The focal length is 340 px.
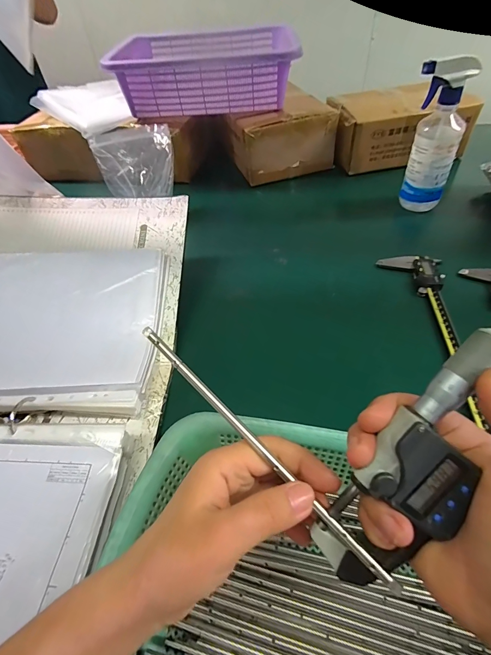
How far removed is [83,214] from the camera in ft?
1.767

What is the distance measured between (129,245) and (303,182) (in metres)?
0.444

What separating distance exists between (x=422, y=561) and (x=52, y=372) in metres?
0.424

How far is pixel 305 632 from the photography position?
0.773ft

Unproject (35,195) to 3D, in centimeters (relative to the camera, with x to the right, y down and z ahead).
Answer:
(-34.9, -21.9, 55.9)

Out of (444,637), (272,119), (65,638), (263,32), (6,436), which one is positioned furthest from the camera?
(263,32)

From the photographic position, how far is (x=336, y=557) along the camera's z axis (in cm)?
17.5

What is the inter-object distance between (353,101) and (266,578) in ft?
2.853

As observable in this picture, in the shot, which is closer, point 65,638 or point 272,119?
point 65,638

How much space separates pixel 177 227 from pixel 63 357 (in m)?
0.247

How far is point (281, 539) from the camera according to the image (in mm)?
272

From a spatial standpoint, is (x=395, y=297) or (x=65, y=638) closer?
(x=65, y=638)

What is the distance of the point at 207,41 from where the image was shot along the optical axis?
0.836 m

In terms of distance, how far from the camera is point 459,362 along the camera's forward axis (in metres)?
0.159

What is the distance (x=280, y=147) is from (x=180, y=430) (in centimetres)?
63.5

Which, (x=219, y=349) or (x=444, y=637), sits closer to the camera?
(x=444, y=637)

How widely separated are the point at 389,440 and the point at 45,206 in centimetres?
60.7

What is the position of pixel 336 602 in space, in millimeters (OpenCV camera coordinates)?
(67, 200, 245)

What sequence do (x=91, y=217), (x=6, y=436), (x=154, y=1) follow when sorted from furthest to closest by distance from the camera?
1. (x=154, y=1)
2. (x=91, y=217)
3. (x=6, y=436)

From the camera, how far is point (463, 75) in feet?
1.609

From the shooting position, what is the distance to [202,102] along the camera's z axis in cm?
67.7

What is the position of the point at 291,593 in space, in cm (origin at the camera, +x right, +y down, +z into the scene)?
(3.4, 19.8, 25.1)

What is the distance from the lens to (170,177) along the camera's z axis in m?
0.657
